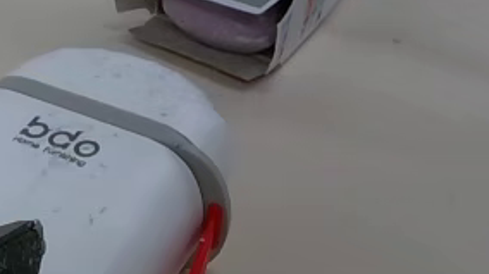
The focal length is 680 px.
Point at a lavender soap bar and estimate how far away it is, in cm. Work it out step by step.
Position in the image: (217, 19)
Endpoints: (164, 15), (276, 32)
Apparent span = √((276 − 164)² + (32 − 15)²) = 113 px
Actual span ≈ 4.3 cm
Distance = focal length × actual span / apparent span = 680 × 4.3 / 113 = 25.9 cm
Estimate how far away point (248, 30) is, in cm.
23.9
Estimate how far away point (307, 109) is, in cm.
24.1
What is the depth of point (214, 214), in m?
0.153
